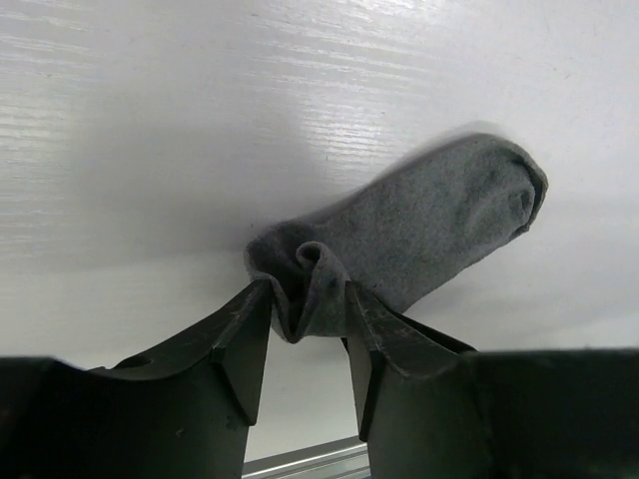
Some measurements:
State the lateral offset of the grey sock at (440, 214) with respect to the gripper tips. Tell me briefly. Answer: Something like 63 millimetres right.
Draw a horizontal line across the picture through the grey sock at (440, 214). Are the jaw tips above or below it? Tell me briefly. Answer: In the picture, the jaw tips are below the grey sock at (440, 214).
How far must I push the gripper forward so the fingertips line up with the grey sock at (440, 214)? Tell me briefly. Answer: About 48 millimetres along the axis.
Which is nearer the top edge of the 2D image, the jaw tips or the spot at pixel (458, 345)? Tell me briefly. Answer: The jaw tips are nearer the top of the 2D image than the spot at pixel (458, 345).
